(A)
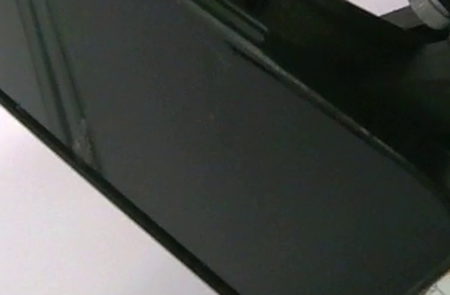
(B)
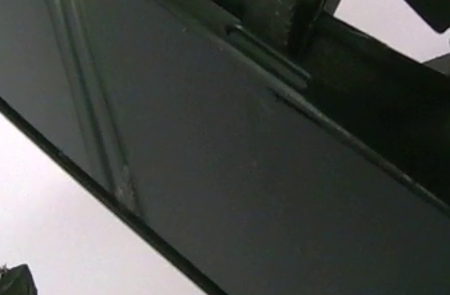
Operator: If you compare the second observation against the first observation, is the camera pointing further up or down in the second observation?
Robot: up
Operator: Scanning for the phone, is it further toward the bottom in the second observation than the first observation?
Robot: yes
